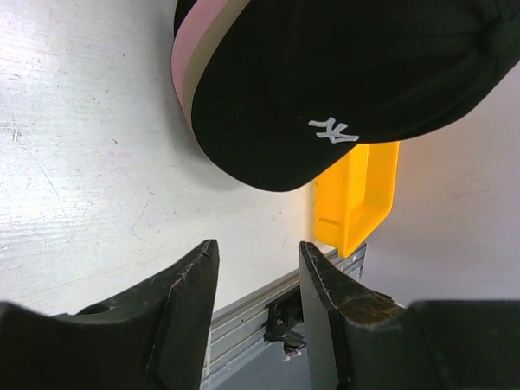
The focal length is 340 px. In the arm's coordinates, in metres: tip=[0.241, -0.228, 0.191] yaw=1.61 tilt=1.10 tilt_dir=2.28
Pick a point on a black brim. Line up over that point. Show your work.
Black brim: at (254, 143)
Where the gripper would land: (60, 195)
Error right in the image ≈ 0.116 m
Error up in the image ≈ 0.031 m
Image right, in the arm's axes = (cos(yaw), sin(yaw)) = (cos(1.61), sin(1.61)) = (-0.039, 0.999)
Image up, in the arm's axes = (-sin(yaw), cos(yaw)) = (-0.999, -0.039)
Move = error right * image right + error up * image up = 0.116 * (-0.039, 0.999) + 0.031 * (-0.999, -0.039) = (-0.035, 0.115) m
Target = tip + move = (0.241, -0.228) + (-0.035, 0.115) = (0.206, -0.113) m
Distance to move = sqrt((-0.035)^2 + 0.115^2) = 0.120 m
Already lined up (within 0.02 m)? 0.120 >= 0.02, so no
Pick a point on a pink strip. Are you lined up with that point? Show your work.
Pink strip: at (193, 30)
Where the gripper would land: (60, 195)
Error right in the image ≈ 0.093 m
Error up in the image ≈ 0.115 m
Image right, in the arm's axes = (cos(yaw), sin(yaw)) = (cos(1.61), sin(1.61)) = (-0.039, 0.999)
Image up, in the arm's axes = (-sin(yaw), cos(yaw)) = (-0.999, -0.039)
Move = error right * image right + error up * image up = 0.093 * (-0.039, 0.999) + 0.115 * (-0.999, -0.039) = (-0.119, 0.088) m
Target = tip + move = (0.241, -0.228) + (-0.119, 0.088) = (0.122, -0.140) m
Distance to move = sqrt((-0.119)^2 + 0.088^2) = 0.148 m
Lined up (within 0.02 m)? 0.148 >= 0.02, so no
